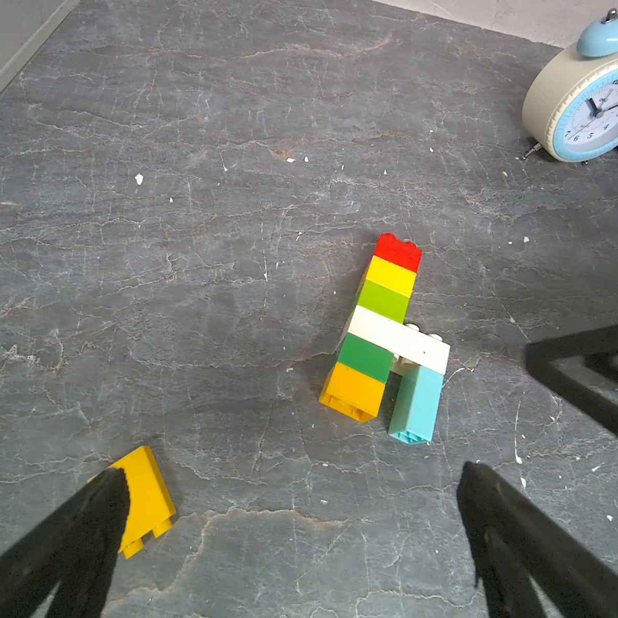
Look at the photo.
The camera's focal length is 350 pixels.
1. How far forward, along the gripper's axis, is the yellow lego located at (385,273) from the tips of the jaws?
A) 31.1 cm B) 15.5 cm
B
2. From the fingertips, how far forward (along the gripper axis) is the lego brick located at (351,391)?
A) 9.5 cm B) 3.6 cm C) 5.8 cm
A
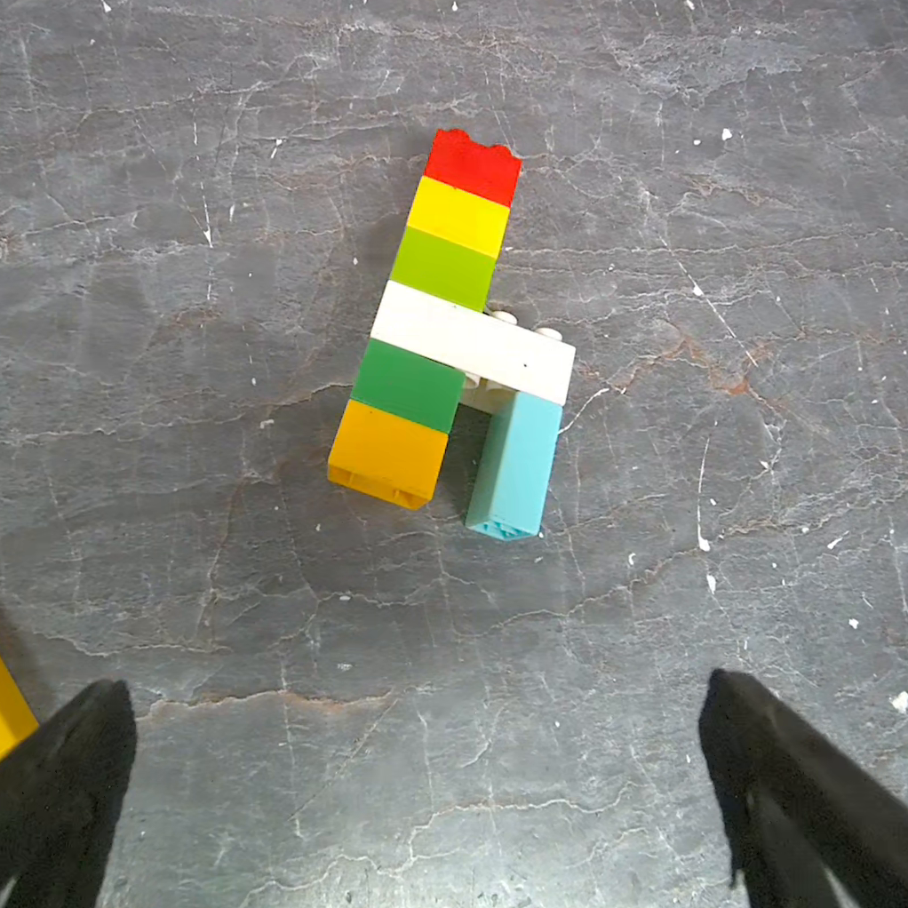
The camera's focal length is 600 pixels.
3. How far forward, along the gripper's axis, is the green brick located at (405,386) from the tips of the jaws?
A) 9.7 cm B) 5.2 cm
A
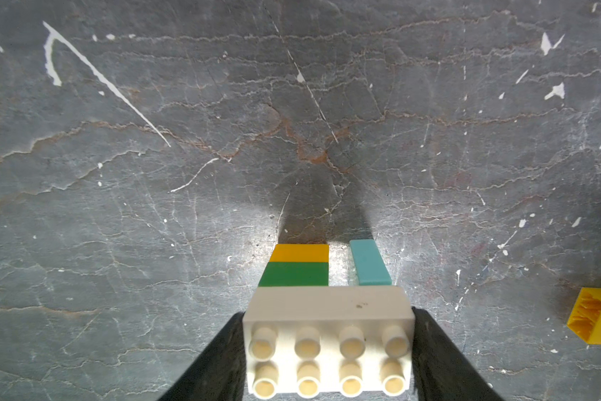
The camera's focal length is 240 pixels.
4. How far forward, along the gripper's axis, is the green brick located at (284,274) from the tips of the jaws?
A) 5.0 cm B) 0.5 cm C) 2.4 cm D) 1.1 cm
C
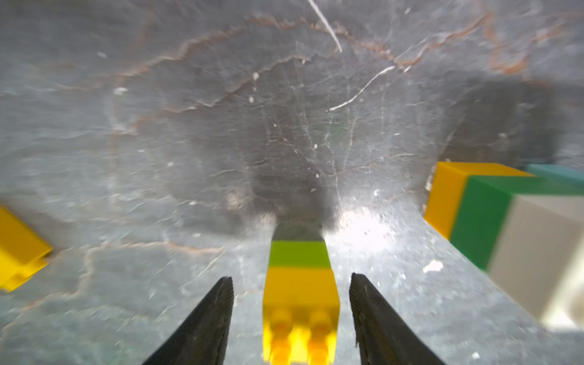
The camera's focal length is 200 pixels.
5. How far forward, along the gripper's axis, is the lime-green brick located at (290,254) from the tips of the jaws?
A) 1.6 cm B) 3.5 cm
A
